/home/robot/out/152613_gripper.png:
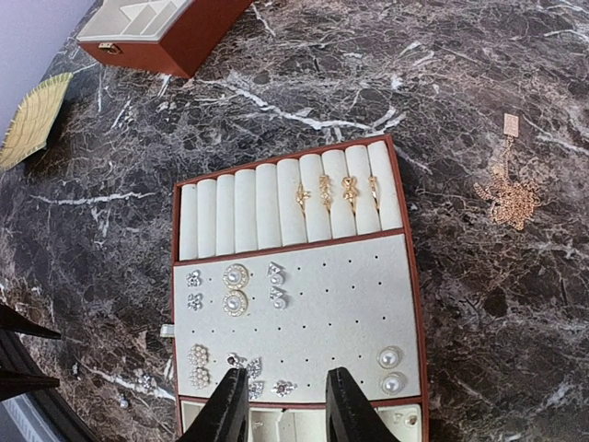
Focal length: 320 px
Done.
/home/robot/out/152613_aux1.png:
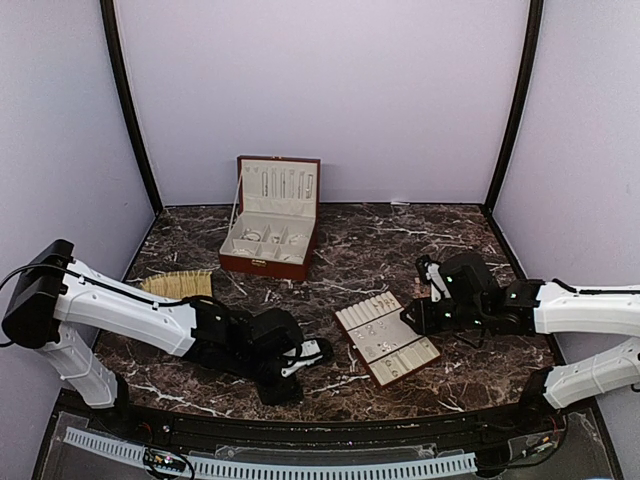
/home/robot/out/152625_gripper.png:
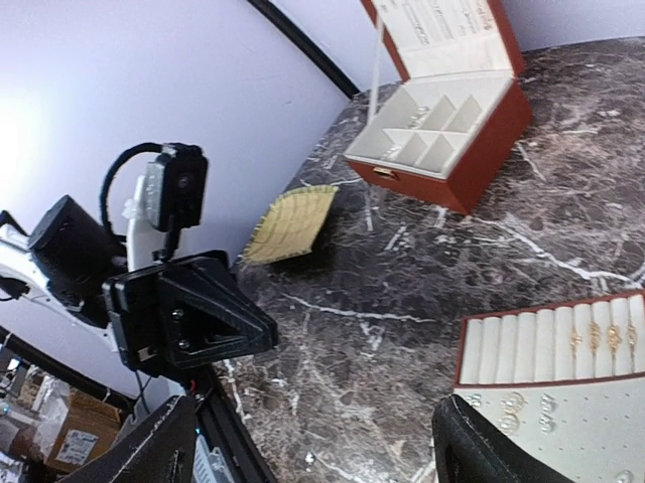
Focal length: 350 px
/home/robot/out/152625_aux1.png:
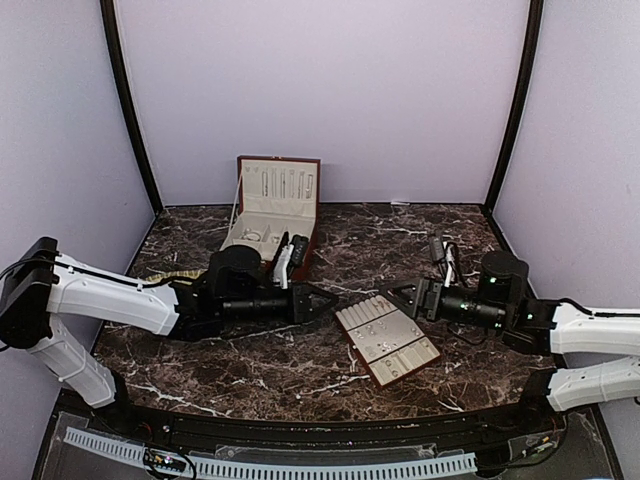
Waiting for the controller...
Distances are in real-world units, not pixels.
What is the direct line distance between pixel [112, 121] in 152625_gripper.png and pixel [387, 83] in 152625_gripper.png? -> 64.3 centimeters
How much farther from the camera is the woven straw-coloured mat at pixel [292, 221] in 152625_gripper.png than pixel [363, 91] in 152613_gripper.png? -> 42.6 centimeters
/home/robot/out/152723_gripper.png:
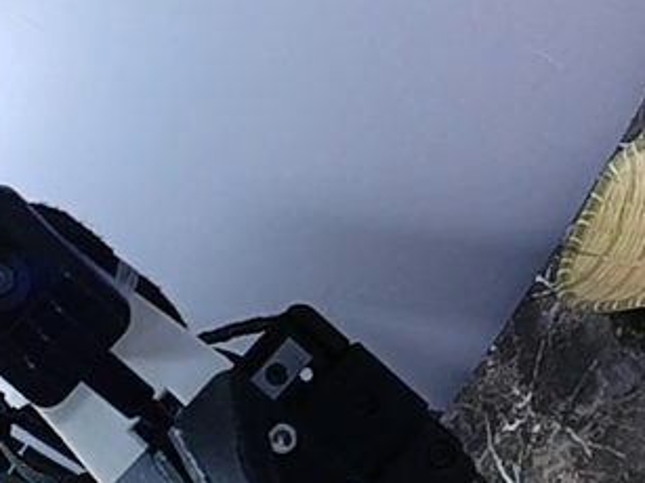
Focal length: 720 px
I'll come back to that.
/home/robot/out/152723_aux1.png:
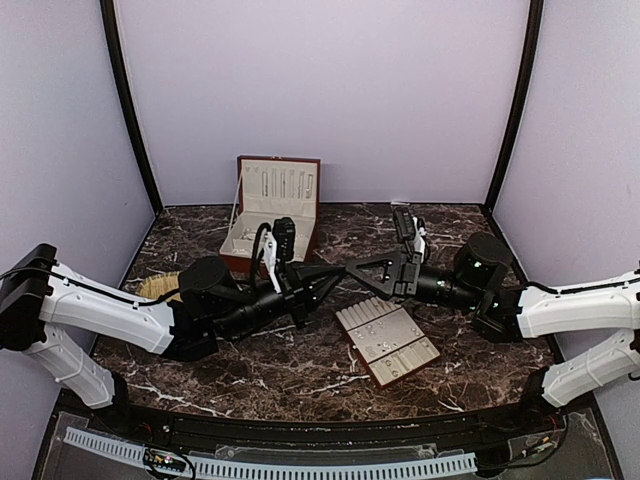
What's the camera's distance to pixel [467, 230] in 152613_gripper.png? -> 17.0 centimeters
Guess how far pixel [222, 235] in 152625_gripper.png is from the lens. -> 79.8 centimeters
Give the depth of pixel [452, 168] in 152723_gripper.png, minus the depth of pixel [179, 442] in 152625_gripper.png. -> 64.9 centimeters
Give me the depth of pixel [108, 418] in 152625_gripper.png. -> 70.7 centimeters
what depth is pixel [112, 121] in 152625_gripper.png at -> 63.2 centimeters
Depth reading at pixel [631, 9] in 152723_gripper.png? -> 71.9 centimeters
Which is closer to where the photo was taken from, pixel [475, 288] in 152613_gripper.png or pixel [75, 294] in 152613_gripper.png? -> pixel [475, 288] in 152613_gripper.png
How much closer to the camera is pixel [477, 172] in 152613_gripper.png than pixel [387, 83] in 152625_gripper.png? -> 59.0 centimeters
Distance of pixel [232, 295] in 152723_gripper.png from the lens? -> 73.7 centimeters
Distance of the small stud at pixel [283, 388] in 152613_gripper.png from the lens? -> 15.8 centimeters
